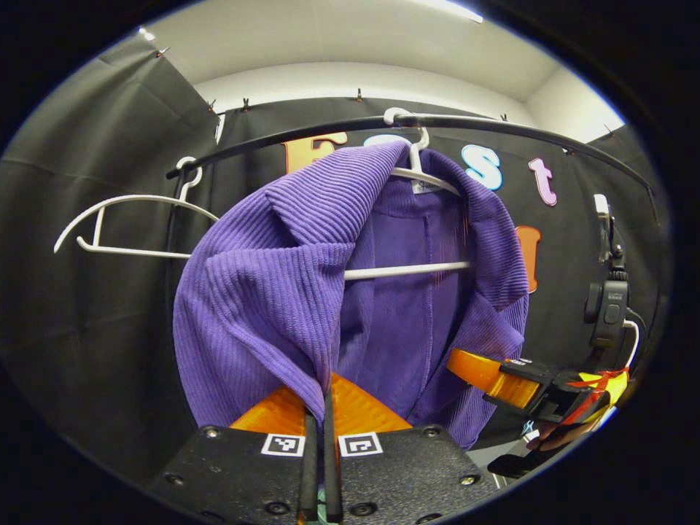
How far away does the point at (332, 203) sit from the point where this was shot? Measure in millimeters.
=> roughly 128 mm
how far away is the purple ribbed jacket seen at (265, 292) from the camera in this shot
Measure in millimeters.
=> roughly 99 mm
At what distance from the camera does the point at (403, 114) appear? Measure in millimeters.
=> roughly 200 mm
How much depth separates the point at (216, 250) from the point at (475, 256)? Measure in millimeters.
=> roughly 90 mm
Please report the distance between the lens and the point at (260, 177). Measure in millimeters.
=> roughly 893 mm
